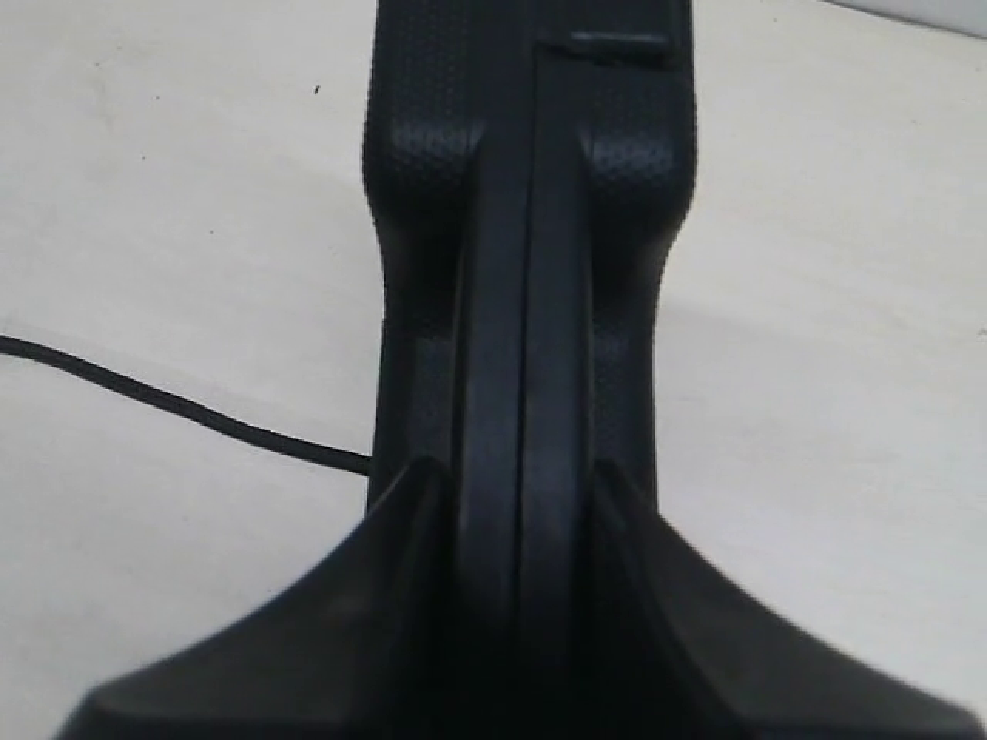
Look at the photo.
[request] Robot, how far forward along the gripper's axis is the black case at (x=526, y=230) from your fingertips in metres? Number only.
[reply] 0.015
[request] Up-down offset from the TCP line to the black case at (x=526, y=230), per the wrist camera in metres? Number only. Positive means up.
[reply] 0.048
[request] Left/right offset of the black case at (x=526, y=230) with respect to the end effector in metres? Number only. Use signs: + is left.
[reply] -0.004
